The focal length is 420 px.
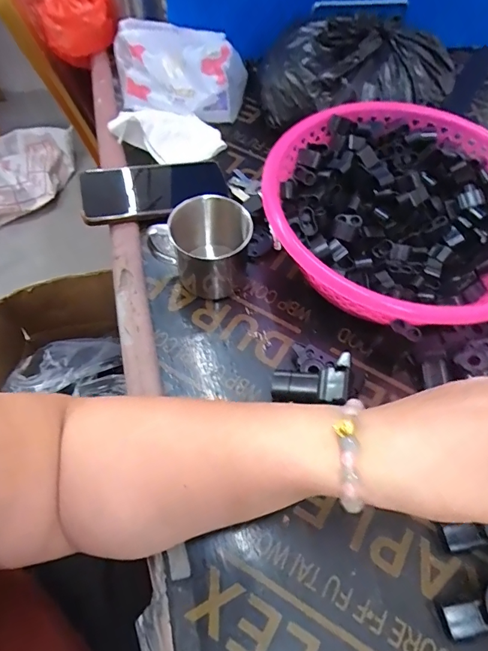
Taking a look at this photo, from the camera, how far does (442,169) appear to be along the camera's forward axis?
42.5 centimetres

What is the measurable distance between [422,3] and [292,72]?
105.3 centimetres

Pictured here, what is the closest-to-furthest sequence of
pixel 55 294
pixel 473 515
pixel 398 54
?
pixel 473 515 < pixel 398 54 < pixel 55 294

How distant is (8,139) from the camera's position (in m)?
1.458

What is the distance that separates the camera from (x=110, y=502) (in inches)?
10.25

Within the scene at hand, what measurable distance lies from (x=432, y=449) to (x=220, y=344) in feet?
0.739

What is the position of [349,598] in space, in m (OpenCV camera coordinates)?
(0.077, 0.197, 0.302)

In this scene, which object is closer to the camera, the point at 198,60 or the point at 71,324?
the point at 198,60

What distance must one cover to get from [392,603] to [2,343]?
67.5cm

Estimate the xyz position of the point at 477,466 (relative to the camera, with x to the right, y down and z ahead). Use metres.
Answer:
(0.118, 0.071, 0.211)

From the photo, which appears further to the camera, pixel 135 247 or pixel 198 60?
pixel 198 60

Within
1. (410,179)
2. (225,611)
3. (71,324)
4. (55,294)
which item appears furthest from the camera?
(71,324)

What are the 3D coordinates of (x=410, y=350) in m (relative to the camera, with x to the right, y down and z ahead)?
(0.152, 0.023, 0.383)

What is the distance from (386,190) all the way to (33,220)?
1298 millimetres

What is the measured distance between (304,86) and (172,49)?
0.161 metres

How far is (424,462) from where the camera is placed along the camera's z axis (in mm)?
213

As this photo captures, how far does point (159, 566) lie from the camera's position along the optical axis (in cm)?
30.8

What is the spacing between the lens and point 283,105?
0.504 meters

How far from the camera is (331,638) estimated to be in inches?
11.43

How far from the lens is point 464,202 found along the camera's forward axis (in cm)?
40.7

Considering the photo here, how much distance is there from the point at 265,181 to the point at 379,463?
9.92 inches

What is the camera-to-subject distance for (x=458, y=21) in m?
1.296

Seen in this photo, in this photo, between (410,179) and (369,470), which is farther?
(410,179)
